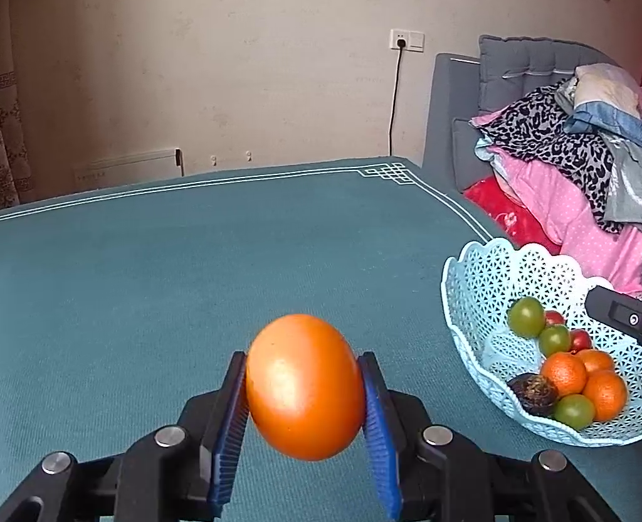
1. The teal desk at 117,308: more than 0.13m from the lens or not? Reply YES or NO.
YES
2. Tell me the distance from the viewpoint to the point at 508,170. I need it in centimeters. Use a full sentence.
The range from the camera to the point at 508,170 is 138.9cm.
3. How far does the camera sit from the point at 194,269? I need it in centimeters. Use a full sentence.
Measured from the camera, the point at 194,269 is 35.4cm away.
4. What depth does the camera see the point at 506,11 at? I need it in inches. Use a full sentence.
From the lens, the point at 506,11 is about 59.4in away.
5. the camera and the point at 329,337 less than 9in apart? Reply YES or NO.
YES
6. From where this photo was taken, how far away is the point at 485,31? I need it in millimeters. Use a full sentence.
The point at 485,31 has a depth from the camera of 1538mm.
